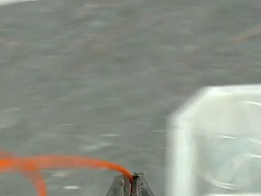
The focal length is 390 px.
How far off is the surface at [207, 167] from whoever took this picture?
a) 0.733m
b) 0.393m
b
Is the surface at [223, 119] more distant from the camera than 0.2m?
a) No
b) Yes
b
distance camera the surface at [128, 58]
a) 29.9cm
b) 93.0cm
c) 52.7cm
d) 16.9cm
c
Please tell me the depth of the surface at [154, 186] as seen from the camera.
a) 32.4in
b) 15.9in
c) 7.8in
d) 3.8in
b
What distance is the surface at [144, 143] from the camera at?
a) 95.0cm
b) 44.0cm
b
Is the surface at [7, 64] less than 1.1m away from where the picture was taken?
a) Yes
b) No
a
